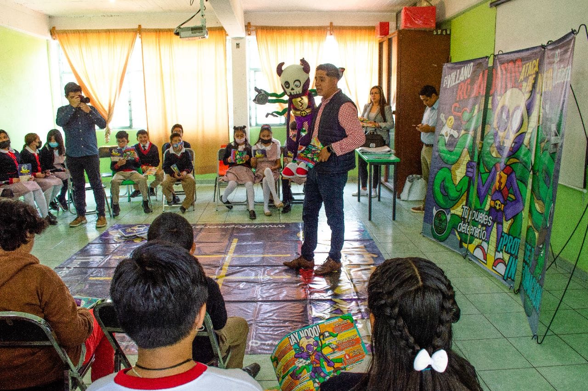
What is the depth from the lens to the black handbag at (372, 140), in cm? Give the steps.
Opposite edges: (363, 144), (385, 144)
Real span across the line of sight ≈ 29.9 cm
Span in the image = 385 - 363 = 22 px
Focal length ≈ 460 px
Depth = focal length · real span / span in the image = 460 · 29.9 / 22 = 625.2 cm
